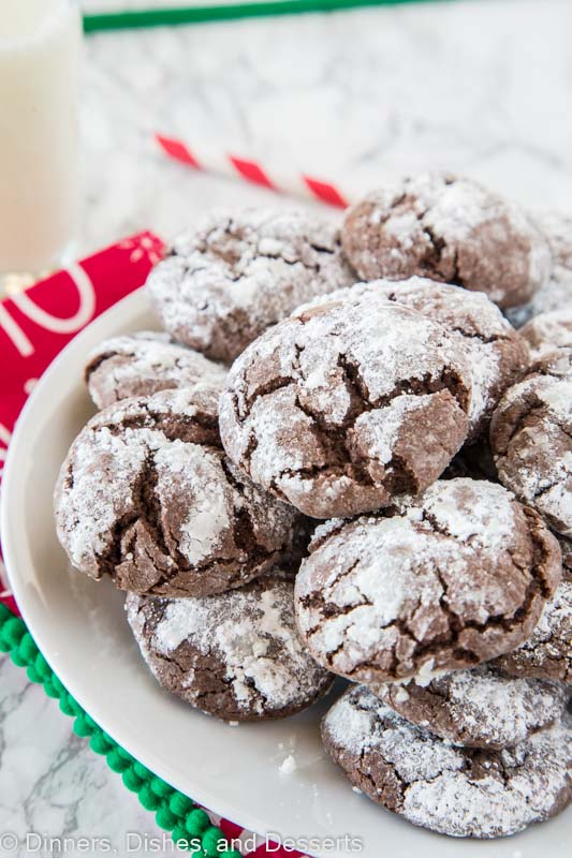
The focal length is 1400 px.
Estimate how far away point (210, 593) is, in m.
0.280
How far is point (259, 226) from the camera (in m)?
0.334
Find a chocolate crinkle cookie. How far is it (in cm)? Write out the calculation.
Location: (426, 585)
Edges: (299, 625), (555, 542)
Span in pixels = √((555 − 299)² + (625 − 542)²) = 269 px
Physical span ≈ 4.9 cm
Distance = focal length × physical span ÷ span in pixels = 1400 × 4.9 ÷ 269 = 25.5 cm
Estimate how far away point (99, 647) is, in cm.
28.9
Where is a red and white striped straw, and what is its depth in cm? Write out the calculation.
Location: (254, 173)
Edges: (158, 143), (351, 201)
Span in pixels = √((351 − 158)² + (201 − 143)²) = 202 px
Physical span ≈ 6.5 cm
Distance = focal length × physical span ÷ span in pixels = 1400 × 6.5 ÷ 202 = 45.0 cm
